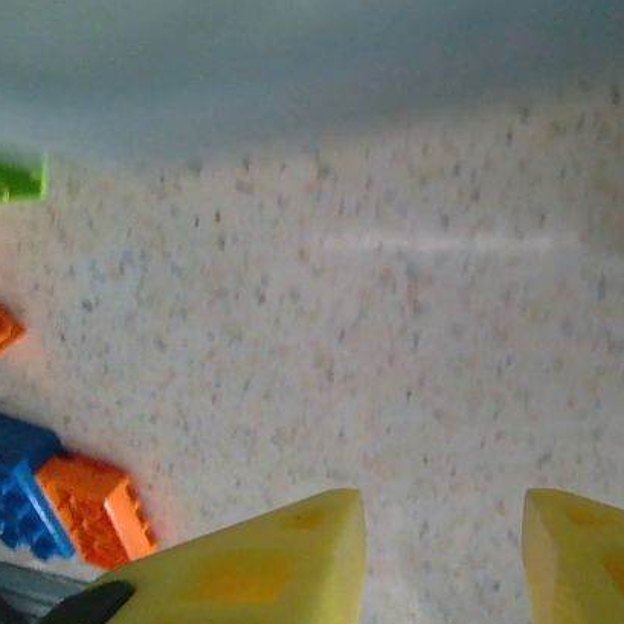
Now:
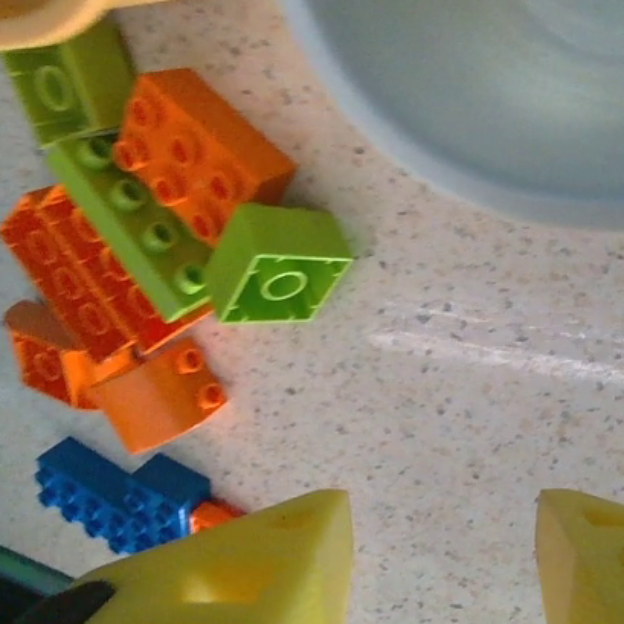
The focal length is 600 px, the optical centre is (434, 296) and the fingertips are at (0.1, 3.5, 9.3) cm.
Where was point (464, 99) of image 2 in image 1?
out of view
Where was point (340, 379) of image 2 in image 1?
[133, 277]
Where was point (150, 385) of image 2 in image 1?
out of view
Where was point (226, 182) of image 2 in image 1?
out of view
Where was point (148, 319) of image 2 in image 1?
out of view
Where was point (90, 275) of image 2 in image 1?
out of view
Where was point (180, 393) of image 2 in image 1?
out of view
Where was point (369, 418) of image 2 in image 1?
[186, 323]
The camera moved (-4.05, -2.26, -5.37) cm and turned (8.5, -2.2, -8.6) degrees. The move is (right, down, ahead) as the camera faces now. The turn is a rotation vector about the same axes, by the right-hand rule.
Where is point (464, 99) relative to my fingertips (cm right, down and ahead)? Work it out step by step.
Match in image 1: out of view, so can't triangulate
Estimated depth ≈ 12.2 cm
Right of the camera = (x - centre x) · depth / focal length = (464 - 434) · 12.2 / 600 = 0.6 cm
Down from the camera = (y - centre y) · depth / focal length = (99 - 296) · 12.2 / 600 = -4.0 cm
From the fingertips = (right, down, depth) - fingertips = (0.6, -4.0, 12.2) - (0.1, 3.5, 9.3) = (0.5, -7.5, 2.9) cm
Would closing now pinch that exact spot? no
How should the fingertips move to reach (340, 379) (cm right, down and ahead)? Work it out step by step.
Match in image 1: (133, 277)
Lens distortion: small
Without the rotation = (133, 277) rotated by (-8.5, 2.2, 8.6) degrees = (160, 323)
Disparity in x = 160 - 340 = -180 px
Pixels from centre = 160 - 434 = -274 px
Depth = (focal length · move right - pixels from centre · move ahead) / disparity = (600 · (-4.05) - (-274) · (-5.37)) / (-180) = (-2430 - 1471.38) / (-180) = -3901.38 / (-180) = 21.7 cm
Right of the camera = (x - centre x) · depth / focal length = (340 - 434) · 21.7 / 600 = -3.4 cm
Down from the camera = (y - centre y) · depth / focal length = (379 - 296) · 21.7 / 600 = 3.0 cm
From the fingertips = (right, down, depth) - fingertips = (-3.4, 3.0, 21.7) - (0.1, 3.5, 9.3) = (-3.5, -0.5, 12.4) cm
Would closing now pinch that exact spot? no
